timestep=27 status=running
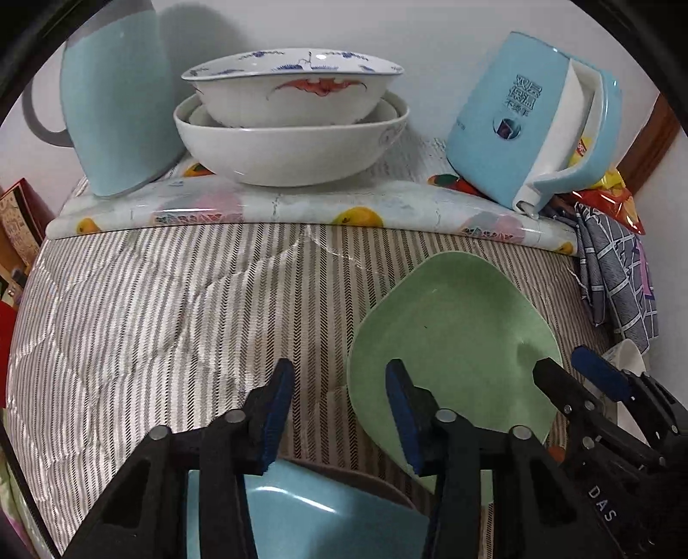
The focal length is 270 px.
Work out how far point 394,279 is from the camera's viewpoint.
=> 181 mm.
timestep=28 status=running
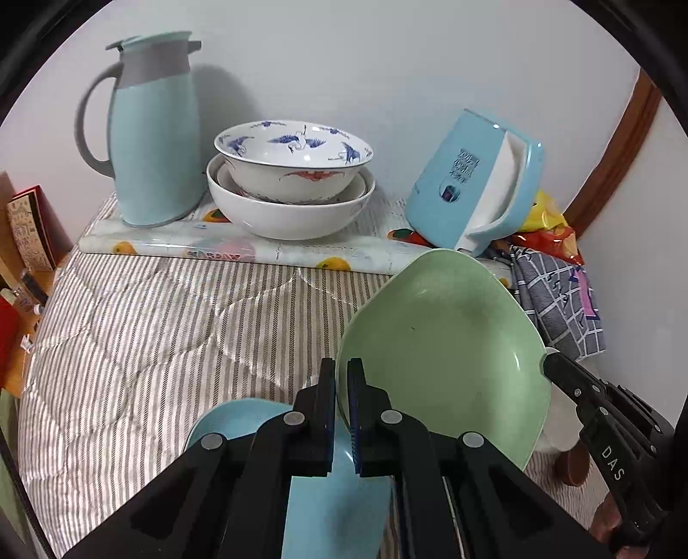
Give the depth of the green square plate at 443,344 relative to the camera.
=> 159 mm.
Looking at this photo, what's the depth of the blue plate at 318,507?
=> 153 mm.
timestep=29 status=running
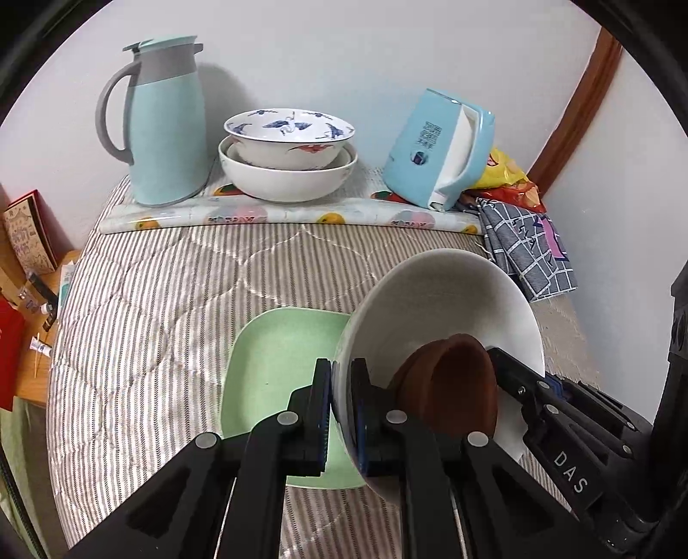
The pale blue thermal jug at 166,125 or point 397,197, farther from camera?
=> Point 397,197.
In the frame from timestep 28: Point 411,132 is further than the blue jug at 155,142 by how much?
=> 151 mm.
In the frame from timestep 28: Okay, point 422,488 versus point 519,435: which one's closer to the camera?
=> Point 422,488.
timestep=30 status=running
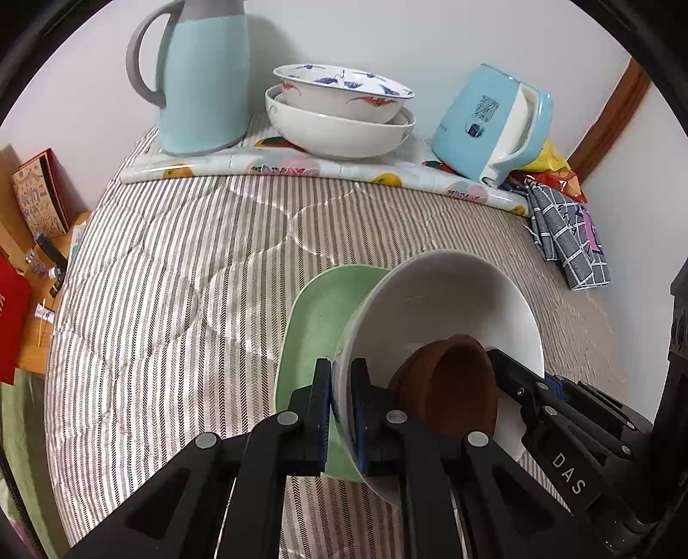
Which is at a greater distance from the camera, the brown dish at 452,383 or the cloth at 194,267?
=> The cloth.
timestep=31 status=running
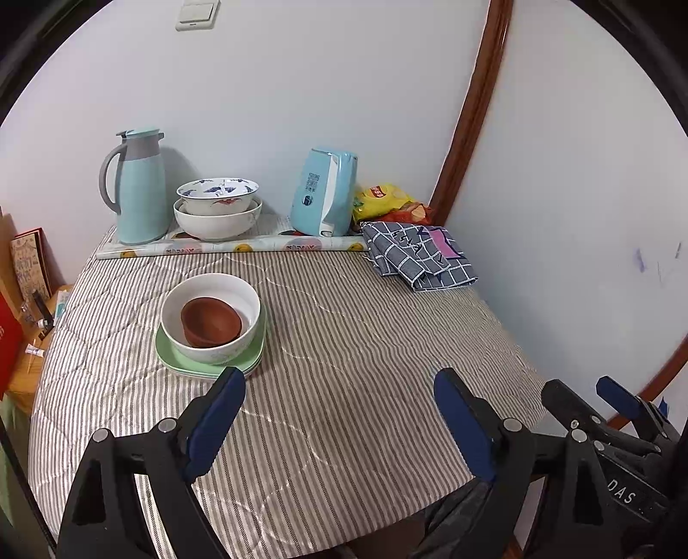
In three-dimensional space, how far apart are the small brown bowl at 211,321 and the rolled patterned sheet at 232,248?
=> 240 mm.
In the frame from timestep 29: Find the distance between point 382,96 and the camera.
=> 363 mm.
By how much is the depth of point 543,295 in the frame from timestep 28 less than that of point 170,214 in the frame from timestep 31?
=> 247 mm.
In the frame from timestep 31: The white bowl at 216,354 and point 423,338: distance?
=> 330 mm.
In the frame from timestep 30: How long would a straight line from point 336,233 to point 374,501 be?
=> 234 mm.
